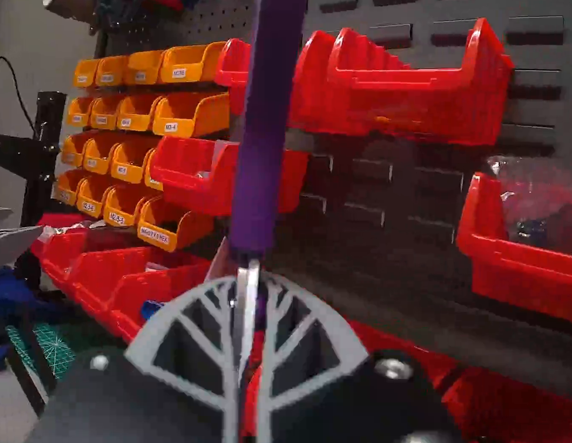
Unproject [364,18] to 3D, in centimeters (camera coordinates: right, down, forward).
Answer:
(9.4, -23.2, 45.4)

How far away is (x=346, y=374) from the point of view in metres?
0.081

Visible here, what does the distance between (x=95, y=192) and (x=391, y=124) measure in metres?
0.599

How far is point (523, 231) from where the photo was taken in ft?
0.824

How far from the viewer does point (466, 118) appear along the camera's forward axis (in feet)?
0.921

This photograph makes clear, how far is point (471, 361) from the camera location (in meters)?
0.399

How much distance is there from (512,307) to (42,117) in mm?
759

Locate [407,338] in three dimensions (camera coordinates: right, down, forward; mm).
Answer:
(125, 121, 435)

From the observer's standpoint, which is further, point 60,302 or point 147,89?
point 147,89

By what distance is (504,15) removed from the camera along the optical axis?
36.5 centimetres

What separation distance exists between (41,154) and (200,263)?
350 millimetres

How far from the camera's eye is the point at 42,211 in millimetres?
675

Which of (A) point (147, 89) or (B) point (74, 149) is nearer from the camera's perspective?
(A) point (147, 89)

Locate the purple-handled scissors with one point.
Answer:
[267,117]

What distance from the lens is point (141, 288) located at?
17.74 inches

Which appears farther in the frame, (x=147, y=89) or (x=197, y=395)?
(x=147, y=89)

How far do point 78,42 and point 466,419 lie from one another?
1.400 m

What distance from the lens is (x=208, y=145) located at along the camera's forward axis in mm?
470
